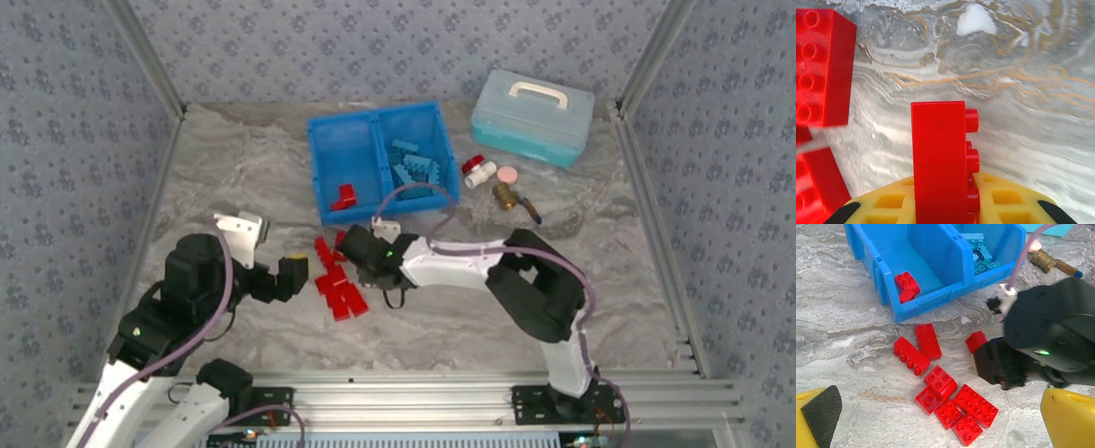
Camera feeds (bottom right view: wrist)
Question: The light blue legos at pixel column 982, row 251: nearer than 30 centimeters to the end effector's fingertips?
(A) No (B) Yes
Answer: (A)

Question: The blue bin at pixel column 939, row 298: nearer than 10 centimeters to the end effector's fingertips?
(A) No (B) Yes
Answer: (A)

